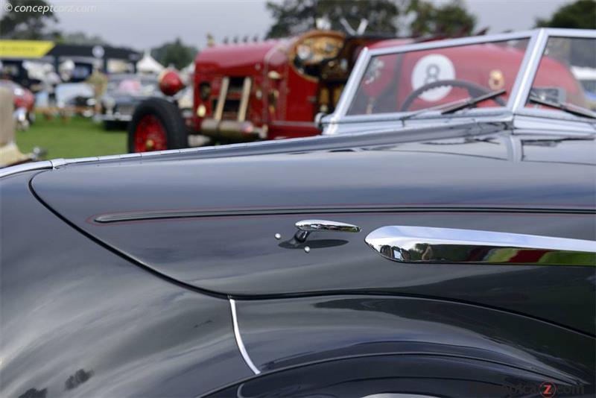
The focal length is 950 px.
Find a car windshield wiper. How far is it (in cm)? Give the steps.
Location: (454, 105)
Endpoints: (398, 119), (506, 92)
Apparent span = sqrt((506 - 398)^2 + (119 - 92)^2) = 111 px
Physical span ≈ 40.9 cm
Depth = focal length * physical span / apparent span = 950 * 40.9 / 111 = 350.0 cm
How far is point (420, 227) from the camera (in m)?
2.52
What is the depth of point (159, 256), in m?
2.44
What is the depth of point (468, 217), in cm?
256.5
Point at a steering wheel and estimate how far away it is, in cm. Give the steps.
Location: (451, 83)
Endpoints: (406, 97), (502, 98)
Apparent span = sqrt((502 - 406)^2 + (98 - 97)^2) = 96 px
Physical span ≈ 38.6 cm
Depth = focal length * physical span / apparent span = 950 * 38.6 / 96 = 382.0 cm
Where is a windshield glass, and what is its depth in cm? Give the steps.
Location: (438, 77)
Endpoints: (356, 92), (521, 59)
Apparent span = sqrt((521 - 356)^2 + (92 - 59)^2) = 168 px
Physical span ≈ 70.9 cm
Depth = focal length * physical span / apparent span = 950 * 70.9 / 168 = 400.9 cm
